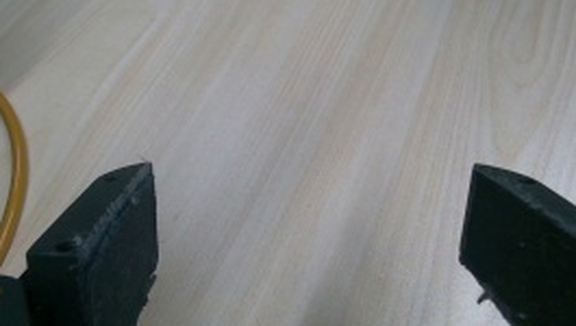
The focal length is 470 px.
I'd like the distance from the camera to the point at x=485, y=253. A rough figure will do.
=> 10 cm
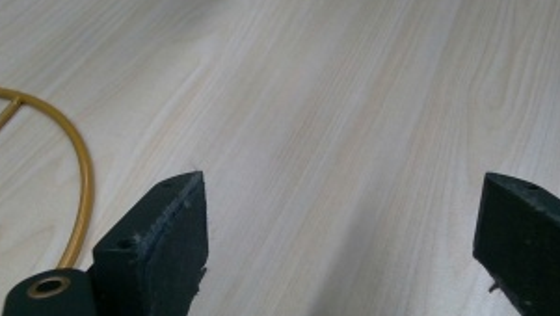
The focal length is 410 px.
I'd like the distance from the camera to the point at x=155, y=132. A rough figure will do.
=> 21 cm
